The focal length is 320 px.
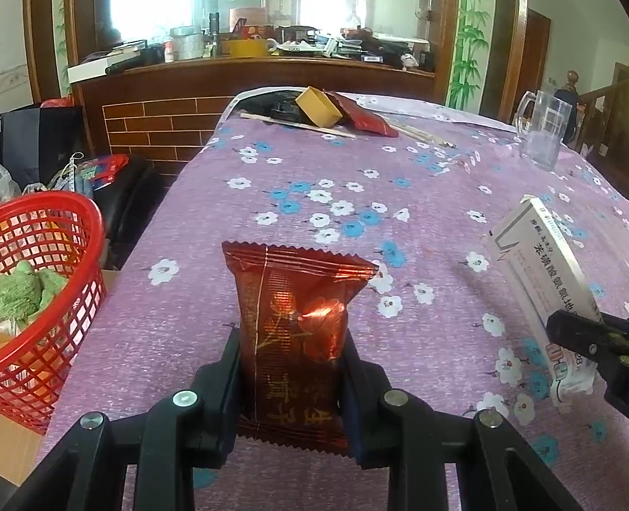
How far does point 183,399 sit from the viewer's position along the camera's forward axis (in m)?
0.071

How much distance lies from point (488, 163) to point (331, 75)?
513 mm

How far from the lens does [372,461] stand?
0.066 meters

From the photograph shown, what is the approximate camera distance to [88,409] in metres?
0.117

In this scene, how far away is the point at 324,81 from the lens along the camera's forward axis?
766 mm

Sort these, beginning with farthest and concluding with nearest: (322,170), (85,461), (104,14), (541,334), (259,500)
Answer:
(104,14) → (322,170) → (541,334) → (259,500) → (85,461)

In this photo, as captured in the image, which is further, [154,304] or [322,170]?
[322,170]

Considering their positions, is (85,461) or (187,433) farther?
(187,433)

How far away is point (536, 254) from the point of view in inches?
5.93

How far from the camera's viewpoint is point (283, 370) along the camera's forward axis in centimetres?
8.7

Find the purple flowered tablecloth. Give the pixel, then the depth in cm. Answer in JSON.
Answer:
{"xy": [422, 220], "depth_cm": 28.1}

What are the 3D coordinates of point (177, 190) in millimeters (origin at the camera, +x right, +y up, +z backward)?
(-137, 66, -291)

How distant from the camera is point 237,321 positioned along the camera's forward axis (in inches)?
7.01

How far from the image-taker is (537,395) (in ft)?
0.481

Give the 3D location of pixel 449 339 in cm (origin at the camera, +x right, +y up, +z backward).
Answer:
(8.5, -5.2, -18.0)

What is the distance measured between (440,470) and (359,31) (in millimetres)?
1027

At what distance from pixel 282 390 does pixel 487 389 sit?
0.439 ft

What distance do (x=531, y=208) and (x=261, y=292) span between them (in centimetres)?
15.4

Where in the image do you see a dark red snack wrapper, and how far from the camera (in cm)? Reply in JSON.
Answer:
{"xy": [293, 324], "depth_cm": 8.8}
